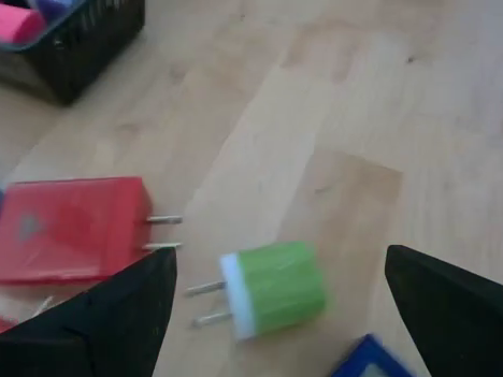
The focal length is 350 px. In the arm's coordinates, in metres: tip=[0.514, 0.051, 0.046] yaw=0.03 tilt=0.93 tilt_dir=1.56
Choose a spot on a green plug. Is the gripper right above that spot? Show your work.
Green plug: at (272, 289)
Where the gripper would land: (271, 286)
Error right in the picture ≈ 0.000 m
Error up in the picture ≈ -0.001 m
Picture right, in the arm's axes = (cos(yaw), sin(yaw)) = (cos(0.03), sin(0.03)) = (1.000, 0.030)
Picture up, in the arm's axes = (-sin(yaw), cos(yaw)) = (-0.030, 1.000)
Move = error right × picture right + error up × picture up = 0.000 × (1.000, 0.030) + (-0.001) × (-0.030, 1.000) = (0.000, -0.001) m
Target = tip + move = (0.514, 0.051) + (0.000, -0.001) = (0.514, 0.050) m
Distance to move = √(0.000² + (-0.001)²) = 0.001 m
Lined up (within 0.02 m)? 0.001 < 0.02, so yes
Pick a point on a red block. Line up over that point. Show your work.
Red block: at (66, 230)
Where the gripper would land: (271, 286)
Error right in the picture ≈ -0.080 m
Error up in the picture ≈ 0.019 m
Picture right, in the arm's axes = (cos(yaw), sin(yaw)) = (cos(0.03), sin(0.03)) = (1.000, 0.030)
Picture up, in the arm's axes = (-sin(yaw), cos(yaw)) = (-0.030, 1.000)
Move = error right × picture right + error up × picture up = -0.080 × (1.000, 0.030) + 0.019 × (-0.030, 1.000) = (-0.081, 0.017) m
Target = tip + move = (0.514, 0.051) + (-0.081, 0.017) = (0.433, 0.068) m
Distance to move = √((-0.081)² + 0.017²) = 0.083 m
Lined up already (within 0.02 m)? 0.083 ≥ 0.02, so no
